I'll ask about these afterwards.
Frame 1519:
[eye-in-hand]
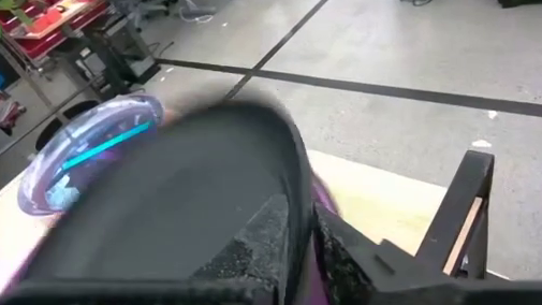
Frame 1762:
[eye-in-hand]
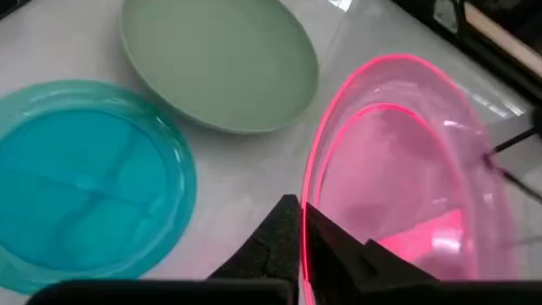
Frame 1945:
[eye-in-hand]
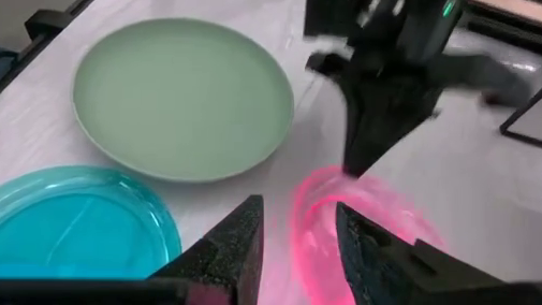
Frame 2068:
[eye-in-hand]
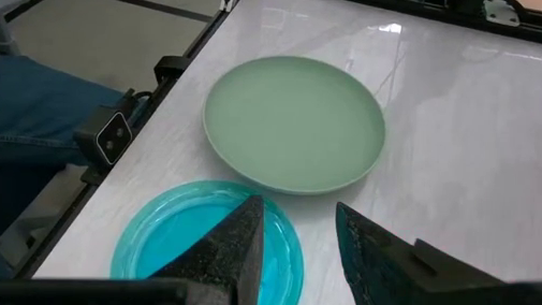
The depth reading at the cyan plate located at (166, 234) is 0.3 m.
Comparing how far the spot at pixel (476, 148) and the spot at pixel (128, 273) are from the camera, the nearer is the spot at pixel (128, 273).
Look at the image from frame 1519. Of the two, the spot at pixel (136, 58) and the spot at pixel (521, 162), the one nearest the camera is the spot at pixel (521, 162).
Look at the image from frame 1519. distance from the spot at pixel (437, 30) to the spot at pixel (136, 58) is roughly 2.2 m
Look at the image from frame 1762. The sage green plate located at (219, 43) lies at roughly 0.4 m from the camera.
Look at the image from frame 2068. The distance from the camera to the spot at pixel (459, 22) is 0.5 m.
